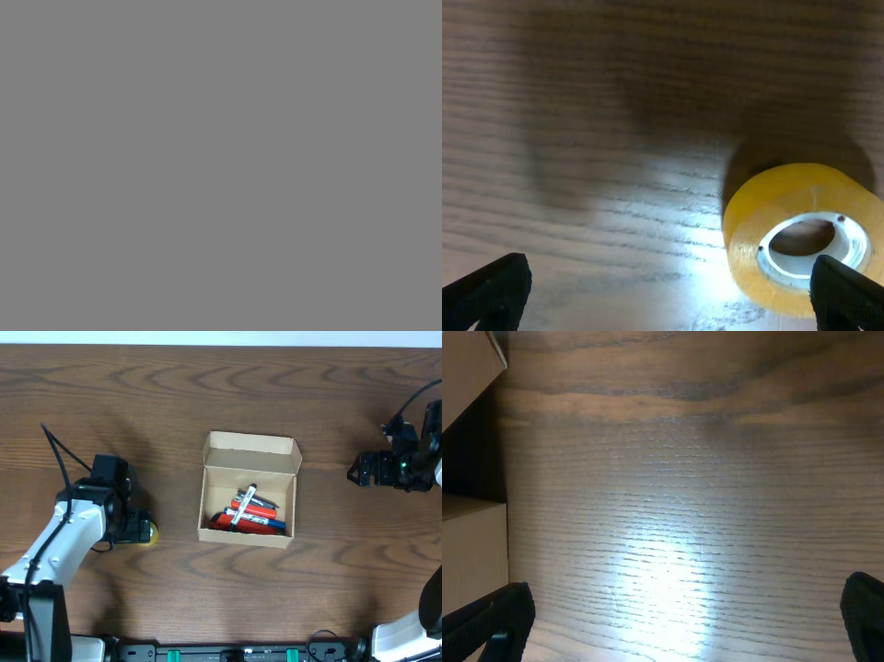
Query: Distance of the container @ (443, 552) from the lens? A rough figure will do.
Result: 7 in
Query: depth from camera for point (683, 616)
A rough figure will do.
Result: 8 in
Query: Next: point (600, 540) or point (851, 558), which is closer to the camera?
Result: point (851, 558)
Query: Depth estimate for point (815, 352), please. A rough figure will do.
Result: 6 in
Query: Distance of point (673, 543) from the lens? A rough figure will do.
Result: 8 in
Query: the depth at point (757, 622)? A rough figure will do.
Result: 7 in
Query: Compute the depth of point (474, 346) in camera coordinates. A rough figure will do.
Result: 7 in
